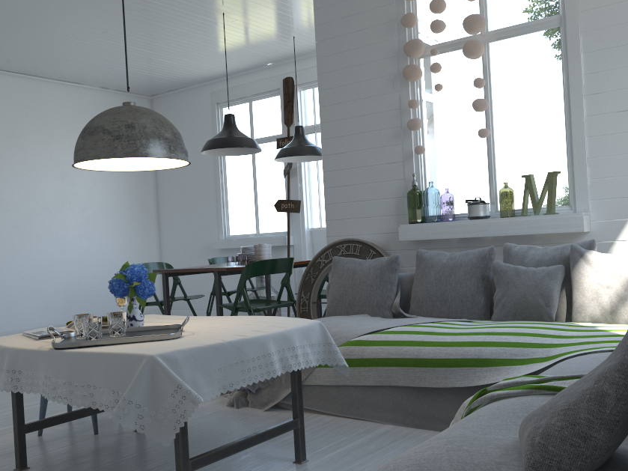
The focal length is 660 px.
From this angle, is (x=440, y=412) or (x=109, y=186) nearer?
(x=440, y=412)

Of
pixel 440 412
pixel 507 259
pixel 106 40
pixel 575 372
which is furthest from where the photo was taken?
pixel 106 40

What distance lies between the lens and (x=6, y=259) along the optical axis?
9122 millimetres

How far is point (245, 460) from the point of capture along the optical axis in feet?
11.5

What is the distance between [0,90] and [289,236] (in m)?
4.36

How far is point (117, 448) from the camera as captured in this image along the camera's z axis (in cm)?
386

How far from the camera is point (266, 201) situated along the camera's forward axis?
975cm

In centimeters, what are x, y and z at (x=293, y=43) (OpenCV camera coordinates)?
(-24, -233, 812)

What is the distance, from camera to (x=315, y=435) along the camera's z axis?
3859 millimetres

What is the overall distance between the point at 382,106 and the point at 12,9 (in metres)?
4.08

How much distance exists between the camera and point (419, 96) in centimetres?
550

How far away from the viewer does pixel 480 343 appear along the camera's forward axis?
12.3 feet

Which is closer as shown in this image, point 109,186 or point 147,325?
point 147,325

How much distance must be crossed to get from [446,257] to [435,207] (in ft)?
21.7

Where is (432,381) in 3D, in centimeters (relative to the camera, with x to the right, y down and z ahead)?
(68, 84, 379)

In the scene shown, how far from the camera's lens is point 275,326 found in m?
3.40

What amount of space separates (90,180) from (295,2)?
15.5 feet

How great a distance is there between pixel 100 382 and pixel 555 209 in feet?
10.9

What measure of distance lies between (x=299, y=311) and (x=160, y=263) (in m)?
2.40

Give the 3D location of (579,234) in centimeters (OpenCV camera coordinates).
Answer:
(190, -1, 467)

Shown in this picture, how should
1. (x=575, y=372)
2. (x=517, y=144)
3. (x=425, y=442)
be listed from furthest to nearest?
(x=517, y=144)
(x=575, y=372)
(x=425, y=442)

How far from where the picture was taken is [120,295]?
136 inches

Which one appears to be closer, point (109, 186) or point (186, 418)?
point (186, 418)
